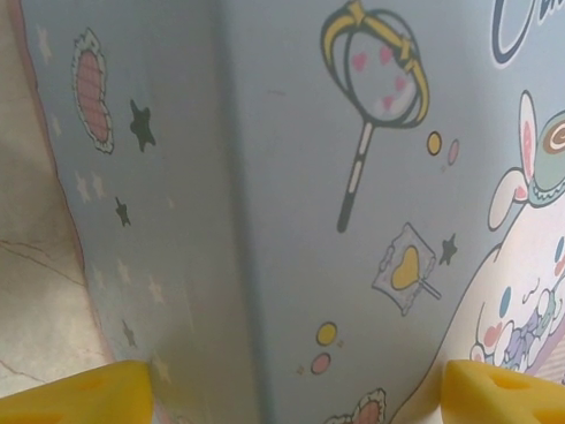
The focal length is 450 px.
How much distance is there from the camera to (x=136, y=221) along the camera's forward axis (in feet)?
0.25

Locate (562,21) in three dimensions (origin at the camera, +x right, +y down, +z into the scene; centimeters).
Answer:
(5.6, -3.8, 8.9)

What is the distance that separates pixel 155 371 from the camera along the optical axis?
0.09 meters

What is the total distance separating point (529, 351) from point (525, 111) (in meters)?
0.08

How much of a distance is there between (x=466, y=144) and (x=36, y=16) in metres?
0.08

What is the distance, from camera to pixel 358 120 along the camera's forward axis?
0.06m

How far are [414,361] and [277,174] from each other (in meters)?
0.05

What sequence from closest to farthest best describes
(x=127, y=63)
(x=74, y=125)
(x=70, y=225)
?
(x=127, y=63) < (x=74, y=125) < (x=70, y=225)

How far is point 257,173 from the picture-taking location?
5.4cm

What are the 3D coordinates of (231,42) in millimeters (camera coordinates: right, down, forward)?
(-5, -18, 49)

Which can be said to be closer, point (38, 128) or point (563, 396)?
point (563, 396)

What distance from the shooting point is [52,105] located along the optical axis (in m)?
0.09

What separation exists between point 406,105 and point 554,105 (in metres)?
0.05

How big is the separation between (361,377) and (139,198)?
4.6 centimetres

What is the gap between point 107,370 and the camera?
0.277ft

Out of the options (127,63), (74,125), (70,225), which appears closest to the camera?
(127,63)

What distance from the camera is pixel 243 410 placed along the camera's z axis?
67 millimetres

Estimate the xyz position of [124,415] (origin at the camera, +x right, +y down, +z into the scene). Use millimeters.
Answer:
(-28, 36, 80)

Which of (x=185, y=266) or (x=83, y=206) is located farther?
(x=83, y=206)

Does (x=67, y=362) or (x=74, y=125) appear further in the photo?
(x=67, y=362)

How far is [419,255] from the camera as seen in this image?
76 mm

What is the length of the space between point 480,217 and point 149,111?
2.49 inches

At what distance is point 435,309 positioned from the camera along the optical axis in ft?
0.27
